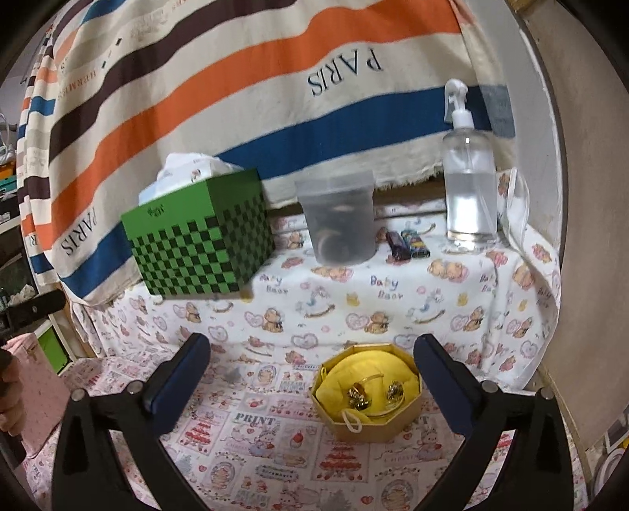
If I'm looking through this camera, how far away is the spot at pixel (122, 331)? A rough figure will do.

Seen from the camera, the spot at pixel (122, 331) lies at a depth of 40 centimetres.

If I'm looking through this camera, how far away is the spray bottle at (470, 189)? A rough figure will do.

Seen from the camera, the spray bottle at (470, 189) lies at a depth of 24 centimetres.

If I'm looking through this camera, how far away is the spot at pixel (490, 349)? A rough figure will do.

Seen from the camera, the spot at pixel (490, 349) lies at a depth of 23 centimetres.

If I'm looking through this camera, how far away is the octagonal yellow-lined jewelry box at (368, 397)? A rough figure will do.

Seen from the camera, the octagonal yellow-lined jewelry box at (368, 397) lies at a depth of 24 centimetres.

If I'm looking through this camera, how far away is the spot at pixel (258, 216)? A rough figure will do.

Seen from the camera, the spot at pixel (258, 216) lies at a depth of 33 centimetres.

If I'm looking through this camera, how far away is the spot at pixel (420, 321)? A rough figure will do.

Seen from the camera, the spot at pixel (420, 321) lies at a depth of 25 centimetres.

